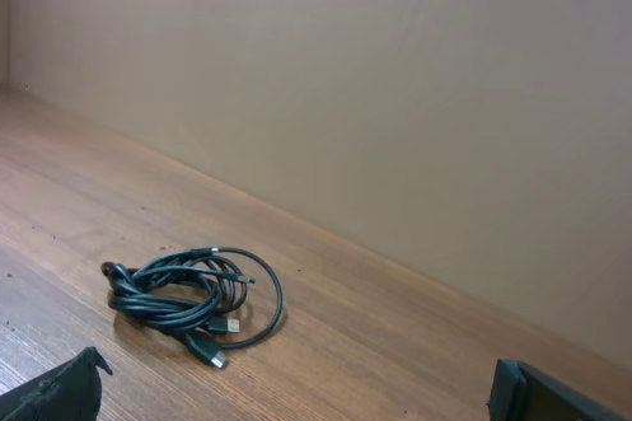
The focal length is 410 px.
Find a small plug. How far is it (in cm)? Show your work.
Position in the image: (202, 345)
Edges: (186, 333), (226, 362)
Size in the image = √((226 − 186)² + (362 − 333)²) = 49 px
Actual size ≈ 4.2 cm
Depth = focal length × actual size / size in the image = 410 × 4.2 / 49 = 35.1 cm
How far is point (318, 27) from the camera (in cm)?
60.3
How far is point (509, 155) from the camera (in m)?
0.54
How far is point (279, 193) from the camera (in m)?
0.70
